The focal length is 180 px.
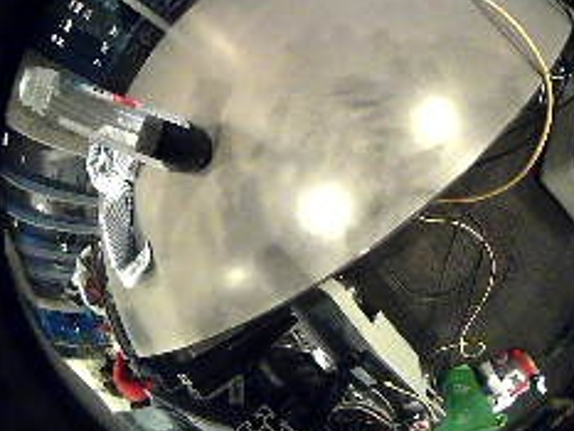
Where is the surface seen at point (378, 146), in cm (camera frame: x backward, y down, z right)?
(-10.1, -4.3, 5.6)

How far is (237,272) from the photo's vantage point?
0.529 feet

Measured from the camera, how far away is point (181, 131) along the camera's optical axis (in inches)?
5.76

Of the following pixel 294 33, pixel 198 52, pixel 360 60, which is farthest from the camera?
pixel 198 52

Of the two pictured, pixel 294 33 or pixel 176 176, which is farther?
pixel 176 176

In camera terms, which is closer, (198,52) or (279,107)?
(279,107)

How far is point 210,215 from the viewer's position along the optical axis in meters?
0.180

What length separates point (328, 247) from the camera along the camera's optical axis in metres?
0.120

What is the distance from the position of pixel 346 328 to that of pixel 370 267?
1.109ft

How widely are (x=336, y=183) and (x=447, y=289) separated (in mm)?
797

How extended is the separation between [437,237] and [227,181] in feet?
2.460

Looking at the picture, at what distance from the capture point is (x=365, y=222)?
0.107 m

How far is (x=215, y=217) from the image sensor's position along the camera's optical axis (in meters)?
0.176

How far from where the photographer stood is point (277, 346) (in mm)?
455

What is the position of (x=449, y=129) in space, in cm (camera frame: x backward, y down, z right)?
(-7.7, -5.0, 9.7)

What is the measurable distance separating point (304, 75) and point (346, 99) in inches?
1.95

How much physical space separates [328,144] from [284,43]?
13.4cm

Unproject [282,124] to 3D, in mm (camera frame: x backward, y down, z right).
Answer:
(-139, -72, -6)

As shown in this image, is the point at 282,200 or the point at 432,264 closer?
the point at 282,200

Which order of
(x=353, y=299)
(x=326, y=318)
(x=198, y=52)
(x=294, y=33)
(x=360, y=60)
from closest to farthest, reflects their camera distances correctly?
1. (x=360, y=60)
2. (x=294, y=33)
3. (x=198, y=52)
4. (x=326, y=318)
5. (x=353, y=299)

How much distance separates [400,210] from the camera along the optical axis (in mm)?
96

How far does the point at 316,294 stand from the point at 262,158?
1.414 ft

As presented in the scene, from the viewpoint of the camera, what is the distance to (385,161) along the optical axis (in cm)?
9.9
